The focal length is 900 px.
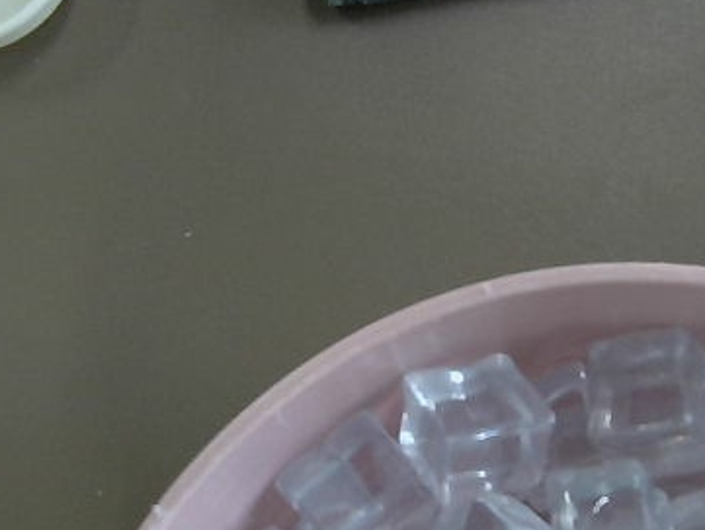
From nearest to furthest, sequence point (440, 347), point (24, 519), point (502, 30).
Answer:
point (440, 347) → point (24, 519) → point (502, 30)

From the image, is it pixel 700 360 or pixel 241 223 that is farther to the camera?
pixel 241 223

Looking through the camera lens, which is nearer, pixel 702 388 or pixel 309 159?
pixel 702 388

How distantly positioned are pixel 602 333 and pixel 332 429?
0.055 metres

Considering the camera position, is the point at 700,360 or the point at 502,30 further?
the point at 502,30

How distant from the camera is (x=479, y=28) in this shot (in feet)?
0.904

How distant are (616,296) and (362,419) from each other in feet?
0.177

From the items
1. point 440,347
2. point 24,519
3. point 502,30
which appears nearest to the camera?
point 440,347

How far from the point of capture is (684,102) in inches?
10.38

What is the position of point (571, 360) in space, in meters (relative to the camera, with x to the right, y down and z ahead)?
(0.044, 0.019, 0.177)

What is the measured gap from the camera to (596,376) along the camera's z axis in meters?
0.177

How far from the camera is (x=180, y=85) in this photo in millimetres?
280

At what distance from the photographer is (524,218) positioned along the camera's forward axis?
260 millimetres

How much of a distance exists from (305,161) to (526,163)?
2.56 inches

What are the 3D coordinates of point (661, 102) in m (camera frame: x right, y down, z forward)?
(0.091, -0.048, 0.264)

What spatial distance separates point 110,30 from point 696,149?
0.180m

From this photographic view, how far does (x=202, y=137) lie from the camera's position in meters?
0.275

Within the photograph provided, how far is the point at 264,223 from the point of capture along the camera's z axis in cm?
26.7

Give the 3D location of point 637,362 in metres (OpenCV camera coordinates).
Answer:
(0.056, 0.019, 0.173)

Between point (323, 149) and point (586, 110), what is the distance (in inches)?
3.10

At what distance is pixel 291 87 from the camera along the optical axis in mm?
276

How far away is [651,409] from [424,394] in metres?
0.046

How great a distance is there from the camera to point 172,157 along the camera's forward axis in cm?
27.5
